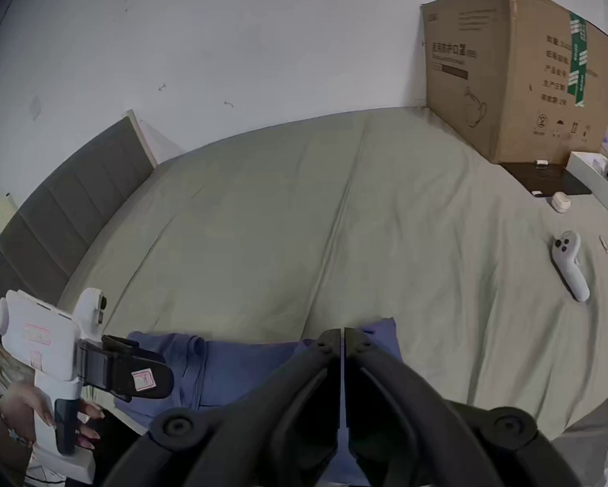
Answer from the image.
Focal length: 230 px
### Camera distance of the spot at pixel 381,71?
80.0 cm

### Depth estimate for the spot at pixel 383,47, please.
71.7 cm

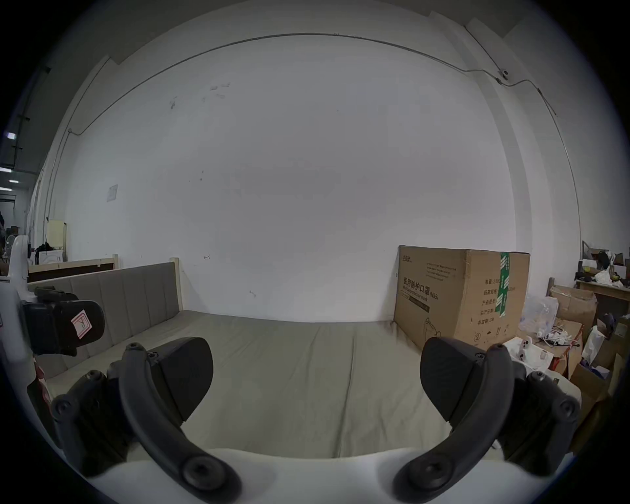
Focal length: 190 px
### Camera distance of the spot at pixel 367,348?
78.0 cm

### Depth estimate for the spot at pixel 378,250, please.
111.3 cm

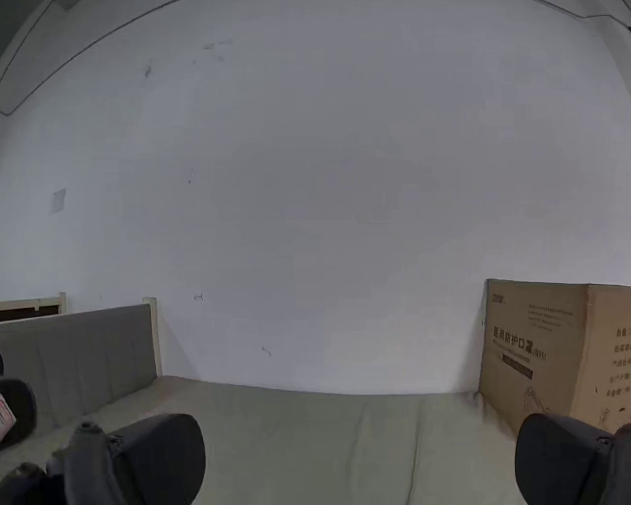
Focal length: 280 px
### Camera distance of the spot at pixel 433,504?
37.7 cm

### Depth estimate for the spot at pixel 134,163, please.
135.2 cm

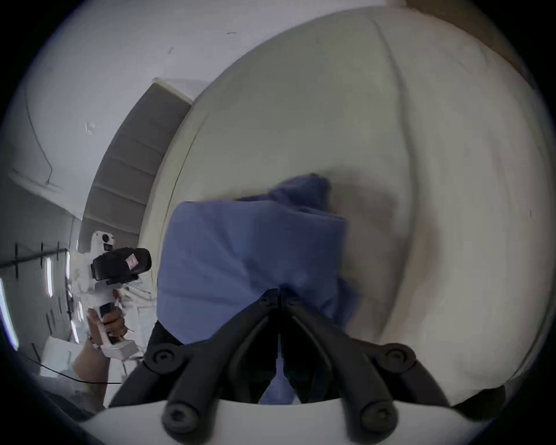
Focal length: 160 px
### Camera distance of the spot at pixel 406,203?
8.7 cm

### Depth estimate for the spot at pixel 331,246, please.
10.5 cm

